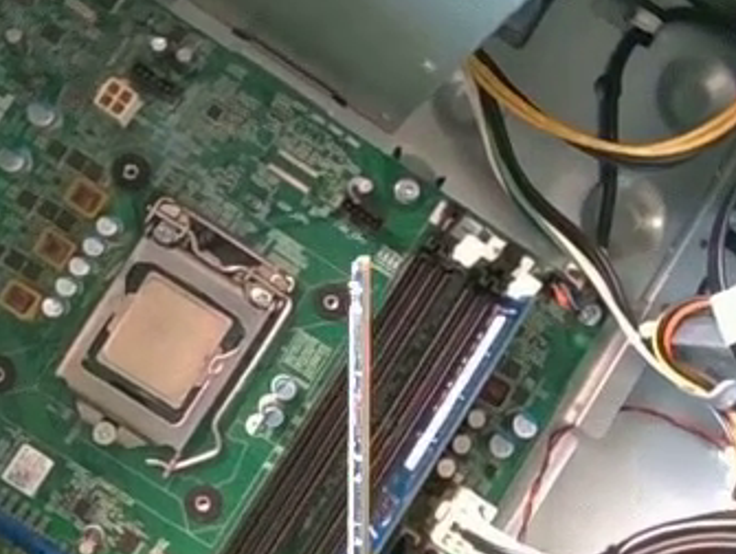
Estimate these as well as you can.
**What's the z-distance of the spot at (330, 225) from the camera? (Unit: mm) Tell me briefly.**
Depth: 280mm.

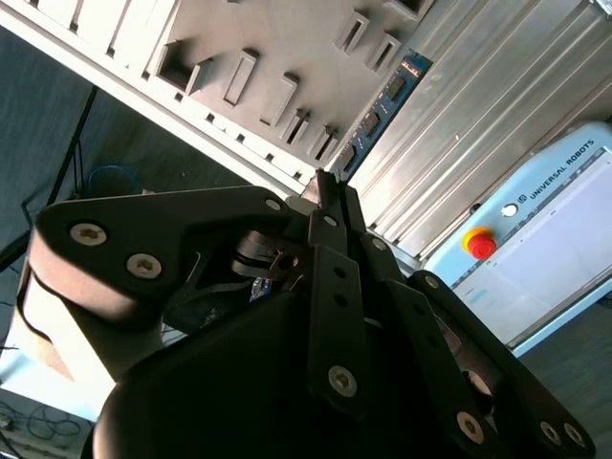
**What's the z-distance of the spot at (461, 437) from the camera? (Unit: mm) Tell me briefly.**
Depth: 67mm.

